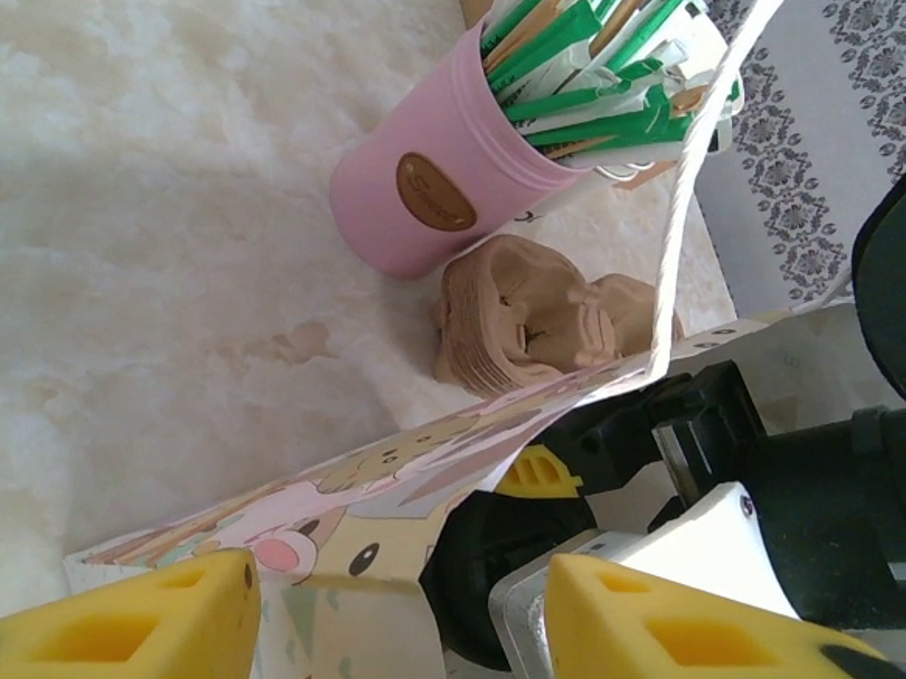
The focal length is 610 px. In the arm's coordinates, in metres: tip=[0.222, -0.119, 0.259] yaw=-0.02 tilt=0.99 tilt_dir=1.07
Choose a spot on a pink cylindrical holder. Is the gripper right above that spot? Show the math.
Pink cylindrical holder: pixel (445, 173)
Going straight down, the gripper lands at: (93, 593)
Gap right in the image ≈ 0.125 m
Gap up in the image ≈ 0.223 m
Image right, in the arm's axes = (cos(yaw), sin(yaw)) = (cos(-0.02), sin(-0.02)) = (1.000, -0.020)
Image up, in the arm's axes = (-sin(yaw), cos(yaw)) = (0.020, 1.000)
Move = gap right × image right + gap up × image up = 0.125 × (1.000, -0.020) + 0.223 × (0.020, 1.000) = (0.129, 0.221) m
Goal = tip + move = (0.222, -0.119) + (0.129, 0.221) = (0.351, 0.102) m
Length of the move = √(0.129² + 0.221²) = 0.256 m
Lined up (within 0.02 m)? 0.256 ≥ 0.02, so no
